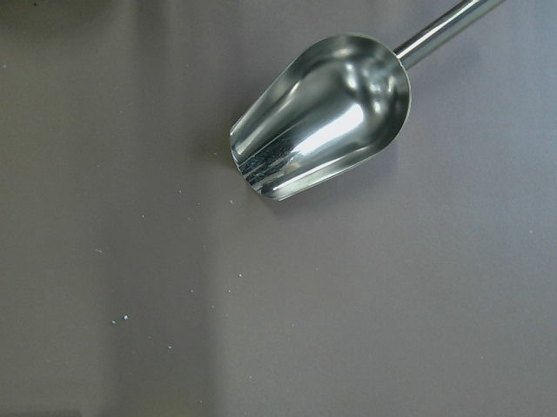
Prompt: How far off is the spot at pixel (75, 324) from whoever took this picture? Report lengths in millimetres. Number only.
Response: 338

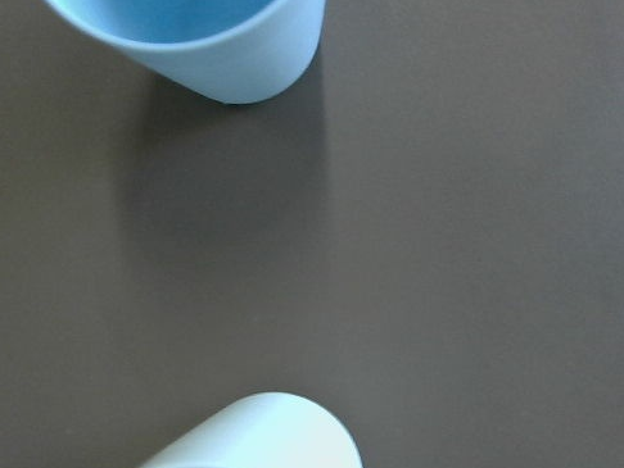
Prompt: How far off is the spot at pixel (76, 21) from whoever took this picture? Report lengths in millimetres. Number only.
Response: 136

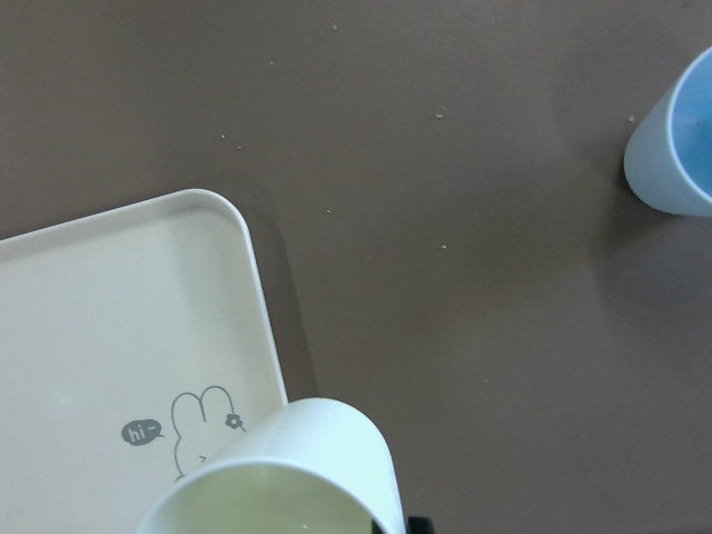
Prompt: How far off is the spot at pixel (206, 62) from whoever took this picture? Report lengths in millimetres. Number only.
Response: 327

